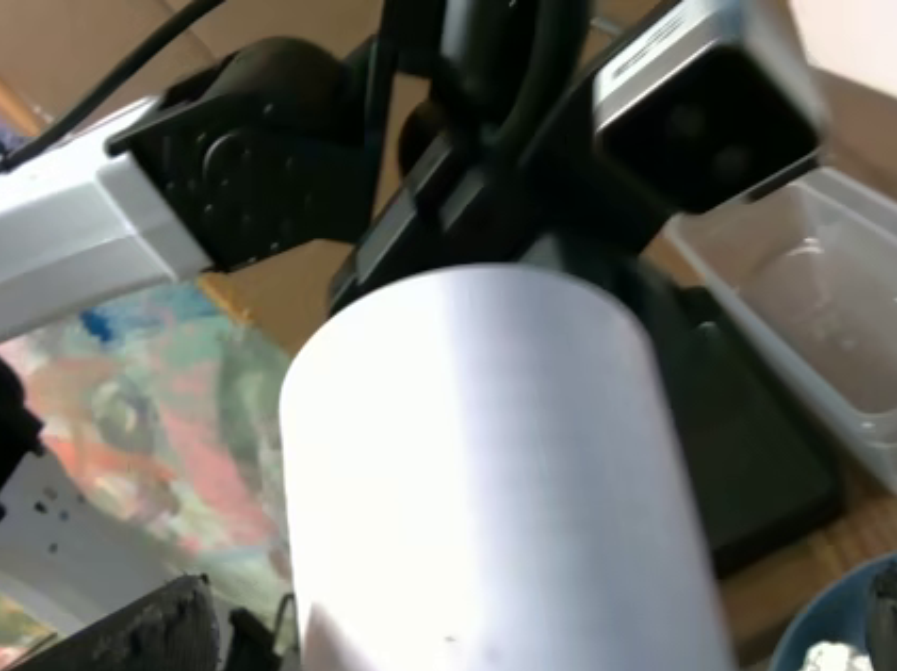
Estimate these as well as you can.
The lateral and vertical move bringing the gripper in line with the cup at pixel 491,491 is 0.5 centimetres left and 2.0 centimetres up.
